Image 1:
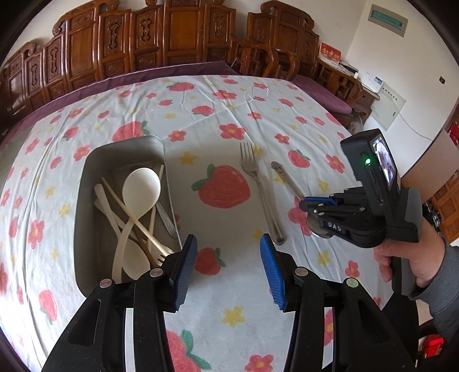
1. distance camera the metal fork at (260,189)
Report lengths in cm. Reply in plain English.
Its depth is about 27.1 centimetres.
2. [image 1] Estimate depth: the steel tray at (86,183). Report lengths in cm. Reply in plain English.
Maybe 18.1 centimetres.
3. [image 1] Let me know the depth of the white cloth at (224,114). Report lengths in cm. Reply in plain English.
It's 37.5 centimetres away.
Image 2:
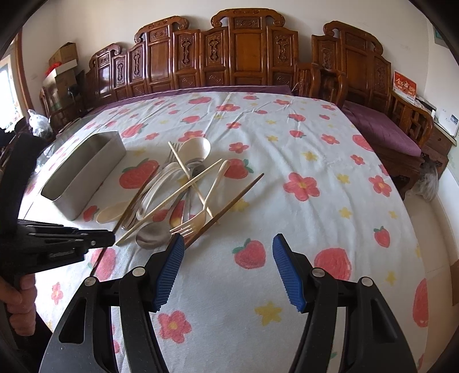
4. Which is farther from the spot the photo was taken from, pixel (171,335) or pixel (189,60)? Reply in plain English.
Pixel (189,60) is further away.
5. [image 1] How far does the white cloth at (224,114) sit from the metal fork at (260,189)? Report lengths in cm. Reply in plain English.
That's roughly 21.2 centimetres.
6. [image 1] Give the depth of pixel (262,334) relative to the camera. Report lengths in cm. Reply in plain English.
Roughly 15.6 centimetres.
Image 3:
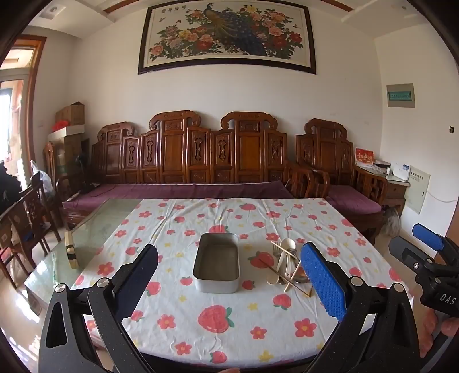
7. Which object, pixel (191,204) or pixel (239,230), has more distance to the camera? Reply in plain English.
Pixel (191,204), I'd say.
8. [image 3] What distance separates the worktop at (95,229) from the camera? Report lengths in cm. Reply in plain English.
Approximately 63.4 centimetres.
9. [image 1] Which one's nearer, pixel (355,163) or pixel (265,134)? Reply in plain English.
Pixel (355,163), it seems.
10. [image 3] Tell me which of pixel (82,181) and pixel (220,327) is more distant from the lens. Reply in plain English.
Pixel (82,181) is the farther one.
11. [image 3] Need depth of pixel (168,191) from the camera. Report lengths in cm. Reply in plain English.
Estimated at 137.2 centimetres.
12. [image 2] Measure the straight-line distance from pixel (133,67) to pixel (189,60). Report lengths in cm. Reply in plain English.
My estimate is 55.9 centimetres.
